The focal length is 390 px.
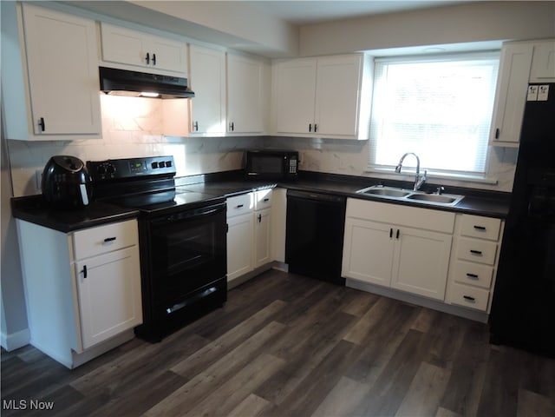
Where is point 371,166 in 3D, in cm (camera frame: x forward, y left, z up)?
(396, -96, 43)

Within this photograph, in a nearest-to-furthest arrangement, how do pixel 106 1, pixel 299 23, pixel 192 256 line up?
pixel 106 1, pixel 192 256, pixel 299 23

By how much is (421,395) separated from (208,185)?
7.91 feet

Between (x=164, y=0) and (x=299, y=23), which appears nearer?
(x=164, y=0)

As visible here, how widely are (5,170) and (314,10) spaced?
2622mm

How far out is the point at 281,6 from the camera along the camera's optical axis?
10.5 ft

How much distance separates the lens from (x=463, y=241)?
9.74ft

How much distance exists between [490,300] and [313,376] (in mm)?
1526

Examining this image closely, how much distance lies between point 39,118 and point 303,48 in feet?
8.26

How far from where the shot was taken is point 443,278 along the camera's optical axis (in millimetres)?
3104

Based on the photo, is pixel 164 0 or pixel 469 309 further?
pixel 469 309

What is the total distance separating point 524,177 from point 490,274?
0.79 meters

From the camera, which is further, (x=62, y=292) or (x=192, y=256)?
(x=192, y=256)

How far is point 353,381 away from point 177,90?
92.8 inches

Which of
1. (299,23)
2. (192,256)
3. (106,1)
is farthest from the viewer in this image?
(299,23)

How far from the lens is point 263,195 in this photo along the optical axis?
3.69 m

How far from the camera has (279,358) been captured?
2545 millimetres

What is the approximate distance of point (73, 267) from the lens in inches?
87.0

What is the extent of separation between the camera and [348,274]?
11.7 ft

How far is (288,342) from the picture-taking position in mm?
2729

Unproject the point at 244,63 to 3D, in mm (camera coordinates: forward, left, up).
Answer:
(3729, 312, 1383)

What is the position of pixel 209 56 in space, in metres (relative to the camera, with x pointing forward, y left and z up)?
(3.30, 0.58, 1.29)

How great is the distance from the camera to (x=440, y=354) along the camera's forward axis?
263 cm
